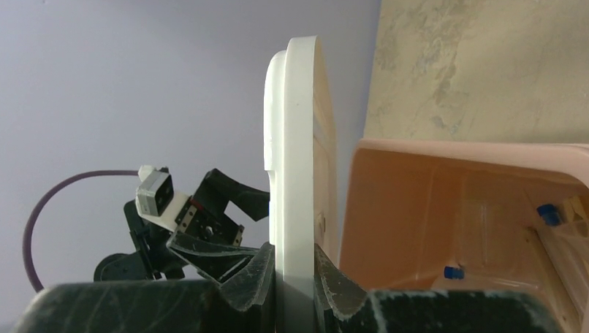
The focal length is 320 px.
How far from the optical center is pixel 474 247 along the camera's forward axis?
35.8 cm

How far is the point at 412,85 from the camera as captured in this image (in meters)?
0.541

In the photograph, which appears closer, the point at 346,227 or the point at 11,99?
the point at 346,227

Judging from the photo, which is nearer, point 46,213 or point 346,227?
point 346,227

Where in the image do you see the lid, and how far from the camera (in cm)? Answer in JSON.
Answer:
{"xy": [297, 139], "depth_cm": 10.4}

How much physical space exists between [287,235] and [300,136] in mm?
32

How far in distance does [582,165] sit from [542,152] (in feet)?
0.063

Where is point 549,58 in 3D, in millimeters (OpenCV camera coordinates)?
(241, -102, 294)

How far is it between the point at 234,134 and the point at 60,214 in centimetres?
39.9

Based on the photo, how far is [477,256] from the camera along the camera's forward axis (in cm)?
35.1

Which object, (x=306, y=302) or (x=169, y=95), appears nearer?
(x=306, y=302)

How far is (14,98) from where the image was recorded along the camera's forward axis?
0.625 m

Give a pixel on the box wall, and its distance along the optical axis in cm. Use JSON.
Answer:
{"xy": [436, 205], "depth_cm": 38.9}

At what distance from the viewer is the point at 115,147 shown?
2.189 ft

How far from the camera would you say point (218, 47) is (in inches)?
26.83

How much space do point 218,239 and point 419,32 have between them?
467mm

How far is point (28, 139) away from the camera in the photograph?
25.09 inches

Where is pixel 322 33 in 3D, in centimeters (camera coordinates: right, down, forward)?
(6.3, -29.8, 71.5)

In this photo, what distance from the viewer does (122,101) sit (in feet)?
2.164
